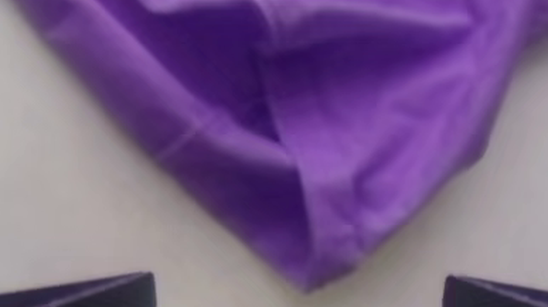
Could you estimate how far the spot at (12, 3) is from the camera? About 18.9 centimeters.
Where along the depth axis is the t-shirt at (316, 232), counting from the camera? About 18.5 centimeters.
What depth would a depth sensor at the camera report for the spot at (26, 268)? About 19.3 centimeters.
